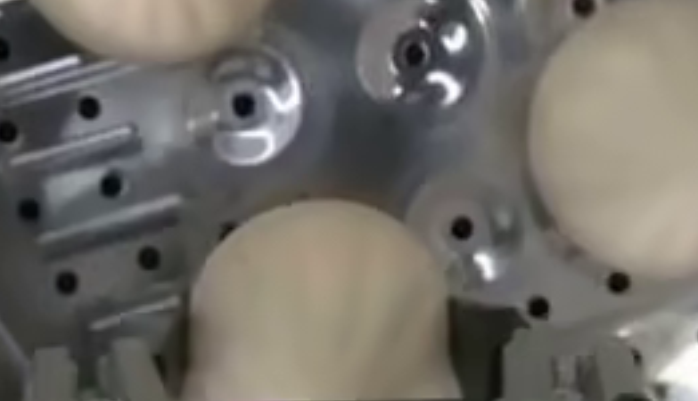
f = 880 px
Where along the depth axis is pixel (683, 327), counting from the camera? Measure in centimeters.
Looks like 26 cm.
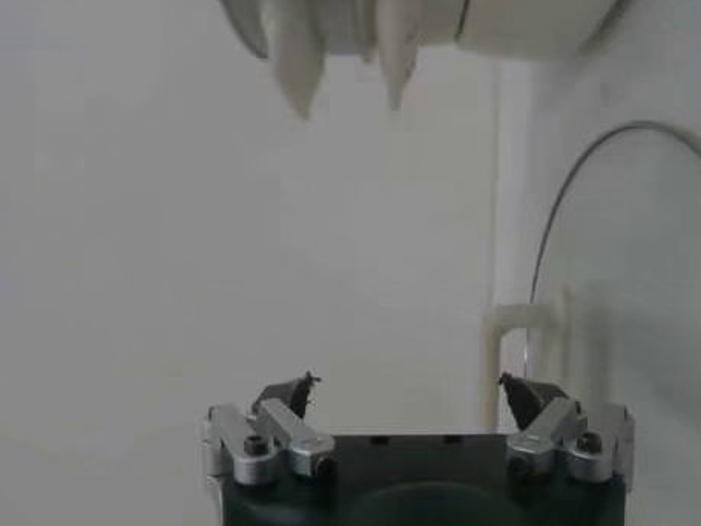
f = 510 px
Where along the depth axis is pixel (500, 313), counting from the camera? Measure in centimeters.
Looks like 25 cm.
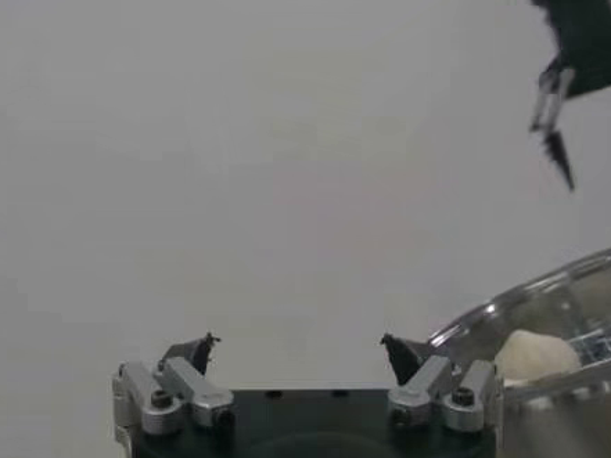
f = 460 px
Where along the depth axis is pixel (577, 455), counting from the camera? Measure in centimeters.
Looks like 25 cm.
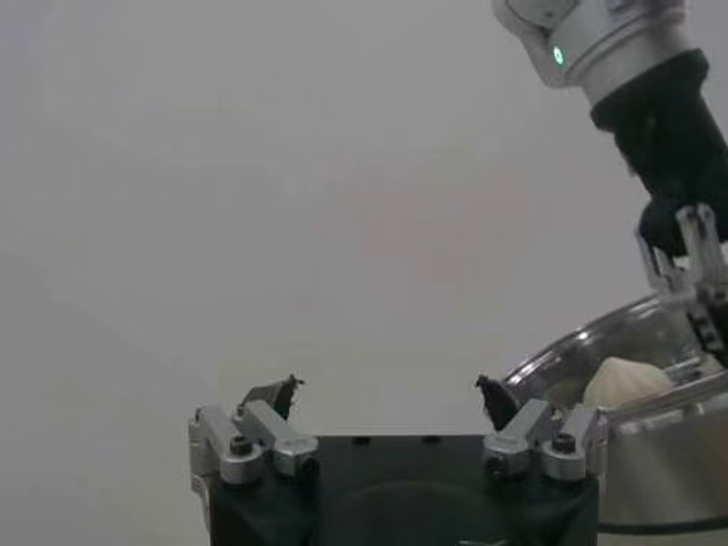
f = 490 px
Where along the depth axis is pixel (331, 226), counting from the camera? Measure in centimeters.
Looks like 70 cm.
